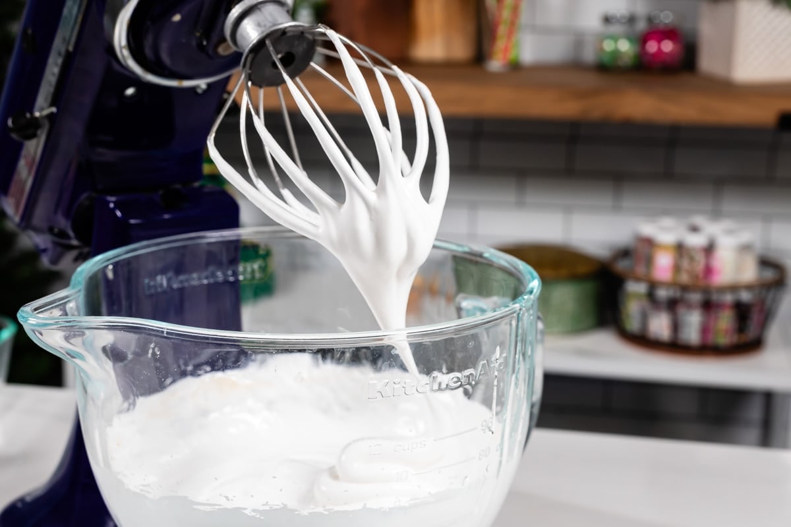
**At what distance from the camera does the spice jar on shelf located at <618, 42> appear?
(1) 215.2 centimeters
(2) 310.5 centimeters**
(1)

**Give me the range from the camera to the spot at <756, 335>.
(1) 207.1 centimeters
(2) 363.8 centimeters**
(1)

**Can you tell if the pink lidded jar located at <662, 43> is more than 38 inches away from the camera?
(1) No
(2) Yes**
(2)

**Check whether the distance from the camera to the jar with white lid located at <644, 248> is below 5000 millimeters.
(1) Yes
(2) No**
(1)

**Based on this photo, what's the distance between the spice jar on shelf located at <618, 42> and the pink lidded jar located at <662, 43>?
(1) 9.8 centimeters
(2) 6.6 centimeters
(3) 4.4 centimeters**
(2)

